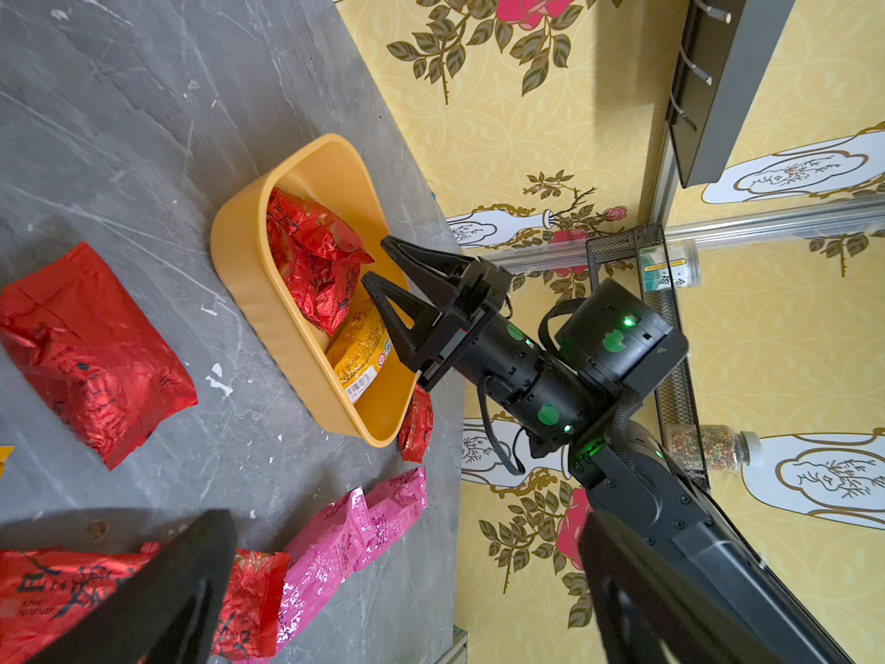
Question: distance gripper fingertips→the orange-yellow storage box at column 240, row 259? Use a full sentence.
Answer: Right now, the orange-yellow storage box at column 240, row 259 is 199 mm from the gripper tips.

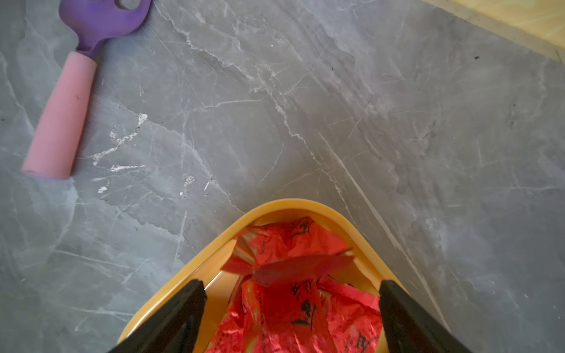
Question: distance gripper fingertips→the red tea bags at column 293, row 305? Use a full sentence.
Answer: Right now, the red tea bags at column 293, row 305 are 35 mm from the gripper tips.

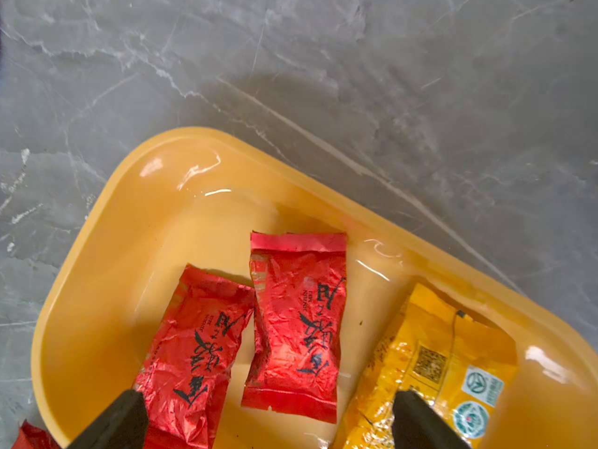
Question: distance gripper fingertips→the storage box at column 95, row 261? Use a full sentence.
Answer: Right now, the storage box at column 95, row 261 is 125 mm from the gripper tips.

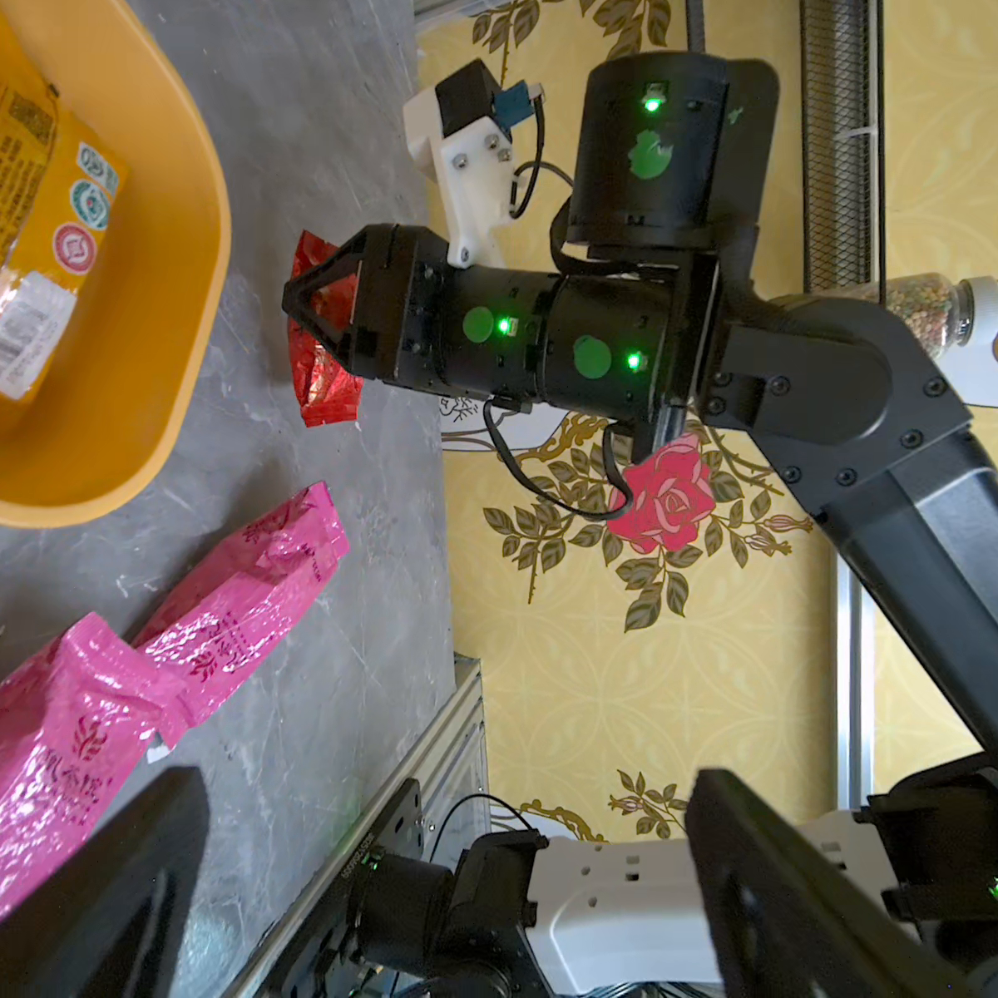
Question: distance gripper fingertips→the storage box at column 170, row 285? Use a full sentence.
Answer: Right now, the storage box at column 170, row 285 is 203 mm from the gripper tips.

